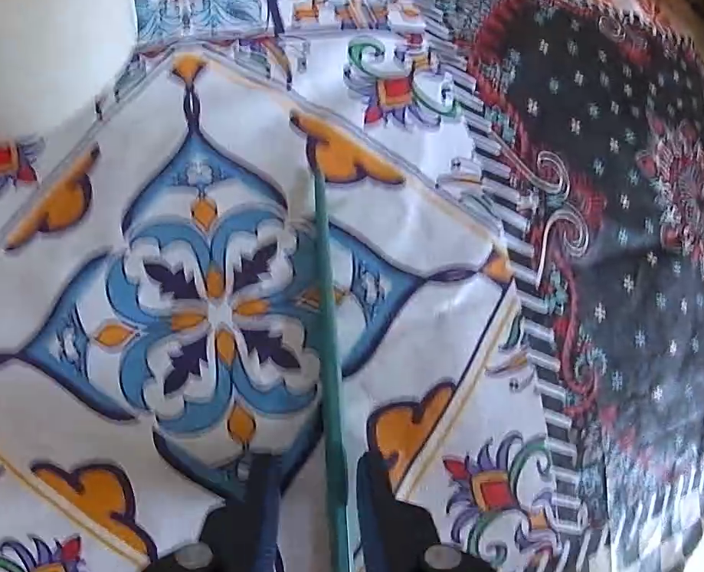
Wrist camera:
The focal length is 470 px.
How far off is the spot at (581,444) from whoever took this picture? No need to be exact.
15 centimeters
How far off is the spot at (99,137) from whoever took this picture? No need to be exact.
13 centimeters
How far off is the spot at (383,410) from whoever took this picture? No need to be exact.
13 centimeters
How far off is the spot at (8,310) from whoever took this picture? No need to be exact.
11 centimeters
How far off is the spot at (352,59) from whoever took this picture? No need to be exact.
16 centimeters
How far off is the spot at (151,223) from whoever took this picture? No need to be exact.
13 centimeters
